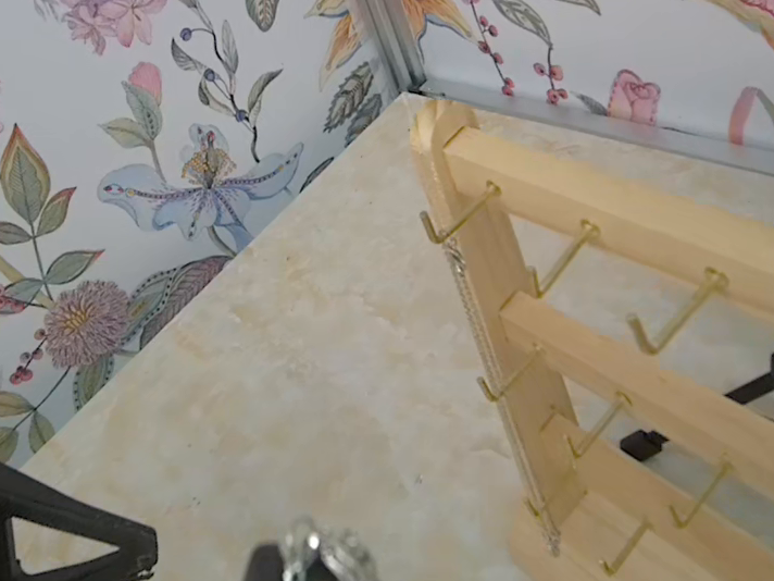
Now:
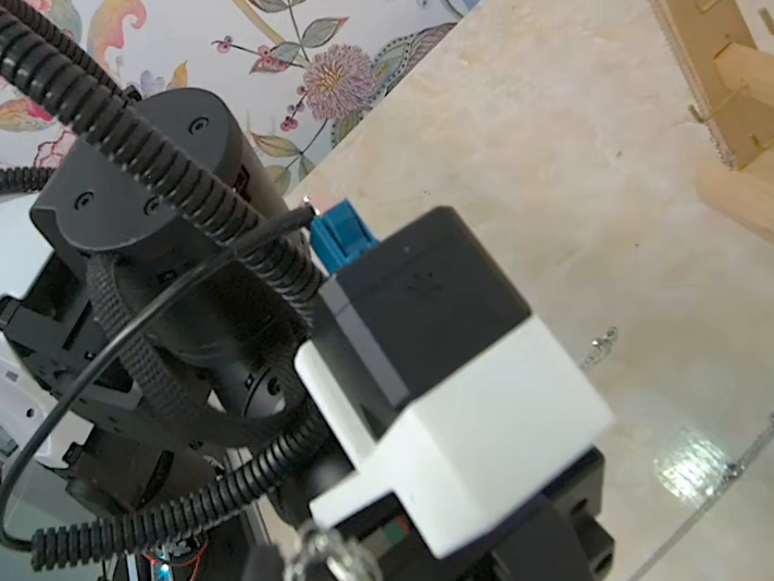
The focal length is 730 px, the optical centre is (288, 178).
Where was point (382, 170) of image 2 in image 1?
[138, 455]
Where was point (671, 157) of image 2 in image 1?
[474, 493]
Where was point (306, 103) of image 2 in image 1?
[44, 350]
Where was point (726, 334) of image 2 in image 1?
out of view
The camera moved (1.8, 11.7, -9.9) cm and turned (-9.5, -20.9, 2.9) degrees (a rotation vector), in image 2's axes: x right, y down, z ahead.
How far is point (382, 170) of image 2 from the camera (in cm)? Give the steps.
Same point in image 1: (138, 455)
Lens distortion: small, but non-square pixels can throw off triangulation
Depth: about 73.5 cm
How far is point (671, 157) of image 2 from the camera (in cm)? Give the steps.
Same point in image 1: (474, 493)
Lens distortion: small, but non-square pixels can throw off triangulation
Depth: about 51.4 cm
